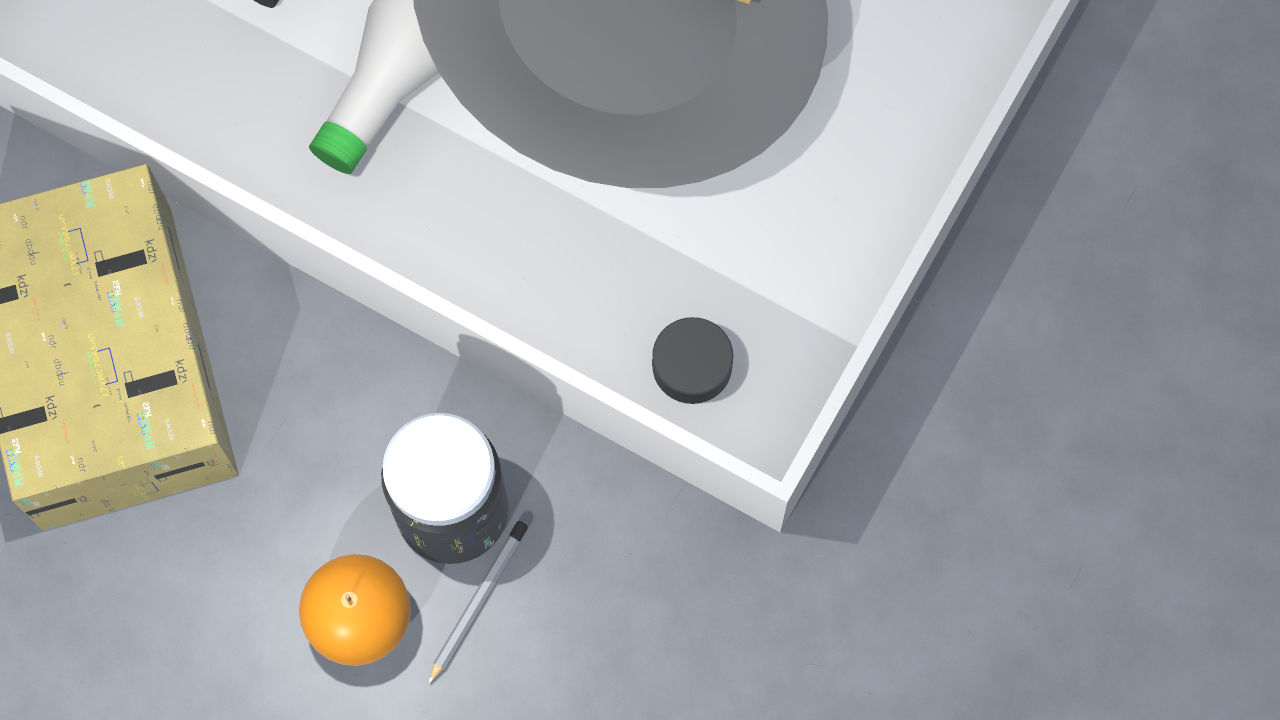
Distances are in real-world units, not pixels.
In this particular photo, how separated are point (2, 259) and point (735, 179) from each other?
436mm

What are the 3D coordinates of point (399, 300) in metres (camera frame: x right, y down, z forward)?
(-0.139, -0.034, 1.431)

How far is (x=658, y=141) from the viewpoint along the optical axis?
1.457m

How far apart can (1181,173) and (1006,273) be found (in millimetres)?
127

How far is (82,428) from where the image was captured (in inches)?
54.59

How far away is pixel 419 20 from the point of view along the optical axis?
1.443 meters

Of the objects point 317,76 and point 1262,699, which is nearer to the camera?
point 1262,699

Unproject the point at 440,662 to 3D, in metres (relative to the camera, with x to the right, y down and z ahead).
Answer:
(-0.114, 0.173, 1.418)

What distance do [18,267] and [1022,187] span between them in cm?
59.8

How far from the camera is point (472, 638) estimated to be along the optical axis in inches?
56.26

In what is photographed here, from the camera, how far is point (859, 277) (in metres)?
1.489

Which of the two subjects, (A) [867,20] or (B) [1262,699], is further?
(A) [867,20]

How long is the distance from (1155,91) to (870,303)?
0.227 meters

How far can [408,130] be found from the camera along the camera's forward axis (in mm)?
1517

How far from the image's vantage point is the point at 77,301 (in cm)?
140.8

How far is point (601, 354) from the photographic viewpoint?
147.5cm
